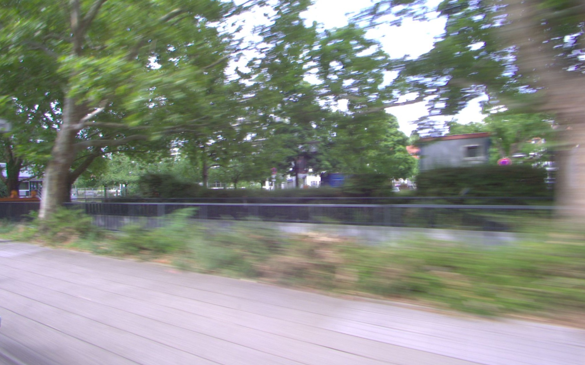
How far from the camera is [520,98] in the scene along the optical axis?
4524 mm

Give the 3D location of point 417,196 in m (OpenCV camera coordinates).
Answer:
(4.34, 0.47, 11.25)

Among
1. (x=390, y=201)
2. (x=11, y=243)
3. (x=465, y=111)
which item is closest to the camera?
(x=11, y=243)

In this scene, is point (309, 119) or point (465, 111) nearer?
point (309, 119)

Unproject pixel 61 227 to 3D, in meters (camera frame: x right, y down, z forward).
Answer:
(-5.87, 1.10, 8.11)

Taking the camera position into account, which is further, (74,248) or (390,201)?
(390,201)

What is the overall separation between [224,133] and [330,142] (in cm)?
1741

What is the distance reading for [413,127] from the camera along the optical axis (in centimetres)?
1196

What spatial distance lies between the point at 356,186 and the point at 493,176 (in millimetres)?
3981

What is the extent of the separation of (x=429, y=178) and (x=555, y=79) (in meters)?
7.50

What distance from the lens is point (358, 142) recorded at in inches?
458

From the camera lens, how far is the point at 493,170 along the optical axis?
9430 millimetres

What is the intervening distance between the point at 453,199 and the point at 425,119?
3.66m

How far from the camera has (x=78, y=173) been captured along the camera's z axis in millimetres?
24481

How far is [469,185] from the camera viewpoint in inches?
383

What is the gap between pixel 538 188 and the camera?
8.85 metres

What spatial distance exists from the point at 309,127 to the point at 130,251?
7058 mm

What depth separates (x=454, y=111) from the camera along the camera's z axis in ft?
41.5

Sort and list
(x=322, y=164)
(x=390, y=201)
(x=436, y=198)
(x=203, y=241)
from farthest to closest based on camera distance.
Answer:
(x=322, y=164)
(x=390, y=201)
(x=436, y=198)
(x=203, y=241)

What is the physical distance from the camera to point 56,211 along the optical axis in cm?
904

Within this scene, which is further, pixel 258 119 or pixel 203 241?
pixel 258 119

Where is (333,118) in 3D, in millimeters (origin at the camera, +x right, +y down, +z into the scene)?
(1406, -2088, 11140)

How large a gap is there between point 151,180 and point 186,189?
2.59 meters
